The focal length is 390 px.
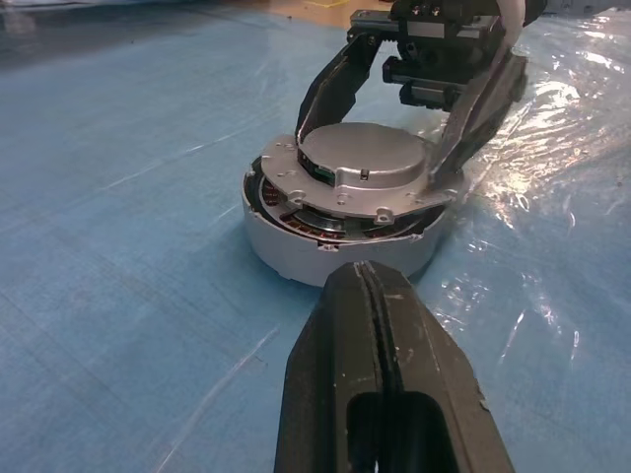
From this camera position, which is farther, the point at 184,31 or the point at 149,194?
the point at 184,31

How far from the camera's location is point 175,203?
0.708ft

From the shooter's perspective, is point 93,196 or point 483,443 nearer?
point 483,443

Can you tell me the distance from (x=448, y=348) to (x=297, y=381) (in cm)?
2.7

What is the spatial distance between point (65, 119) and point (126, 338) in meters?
0.23

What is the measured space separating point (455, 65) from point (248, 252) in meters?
0.14

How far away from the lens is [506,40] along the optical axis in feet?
0.62

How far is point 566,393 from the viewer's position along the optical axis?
0.14 metres

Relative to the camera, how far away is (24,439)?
12.2 cm

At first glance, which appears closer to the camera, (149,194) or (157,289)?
(157,289)

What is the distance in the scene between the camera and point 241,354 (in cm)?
14.5

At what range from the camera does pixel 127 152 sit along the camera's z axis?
26.1 centimetres

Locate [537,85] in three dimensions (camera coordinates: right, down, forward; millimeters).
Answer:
(212, -149, 369)

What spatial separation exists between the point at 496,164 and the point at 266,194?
167 mm

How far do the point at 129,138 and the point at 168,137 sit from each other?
2.7 cm

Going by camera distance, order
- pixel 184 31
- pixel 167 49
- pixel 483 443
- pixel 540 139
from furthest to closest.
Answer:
pixel 184 31
pixel 167 49
pixel 540 139
pixel 483 443

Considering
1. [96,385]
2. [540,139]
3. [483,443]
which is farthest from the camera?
[540,139]

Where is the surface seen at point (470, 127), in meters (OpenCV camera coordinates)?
(0.062, -0.045, 0.155)

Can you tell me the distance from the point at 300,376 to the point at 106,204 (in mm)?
195

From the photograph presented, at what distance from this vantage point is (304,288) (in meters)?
0.17

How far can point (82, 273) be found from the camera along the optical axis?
17.5cm

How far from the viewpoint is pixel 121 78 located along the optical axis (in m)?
0.36

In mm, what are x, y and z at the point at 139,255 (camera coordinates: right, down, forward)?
(-84, 8, 184)
